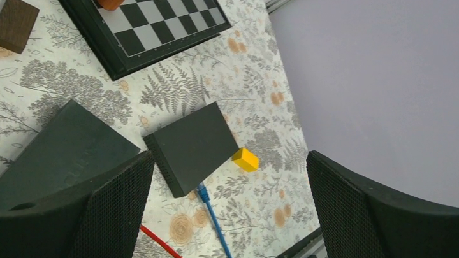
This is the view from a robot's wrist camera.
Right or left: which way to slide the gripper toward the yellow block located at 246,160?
Right.
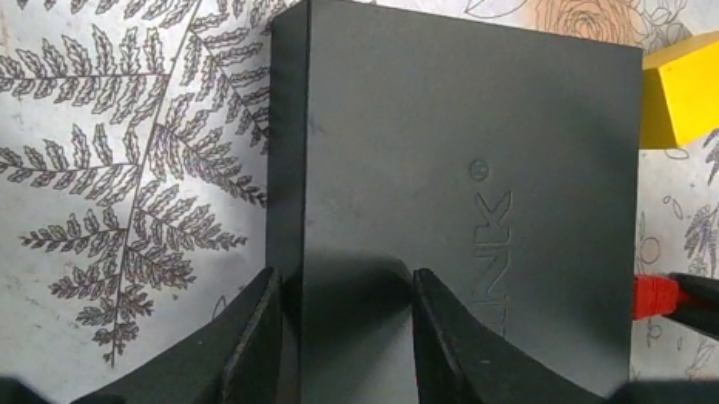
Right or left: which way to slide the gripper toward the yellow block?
Right.
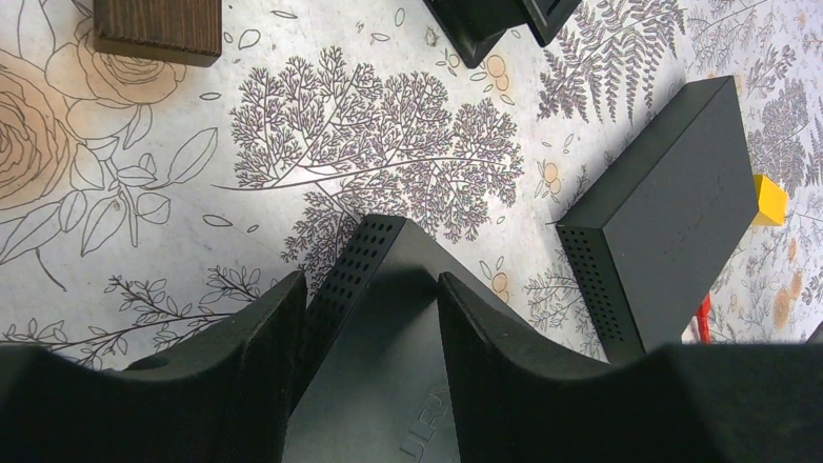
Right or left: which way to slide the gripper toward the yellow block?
Right.
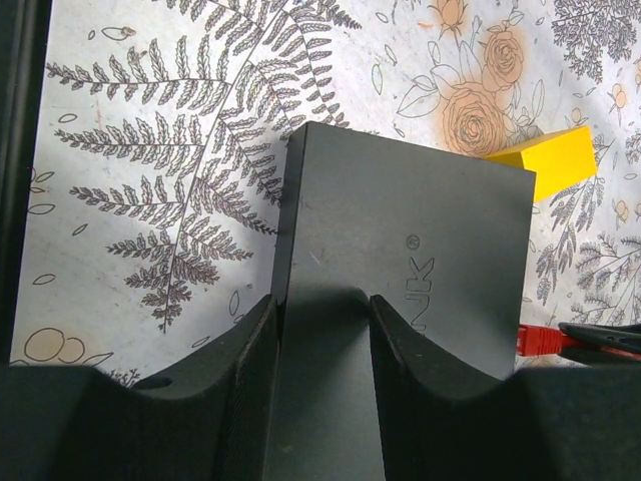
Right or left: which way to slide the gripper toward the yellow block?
Right.
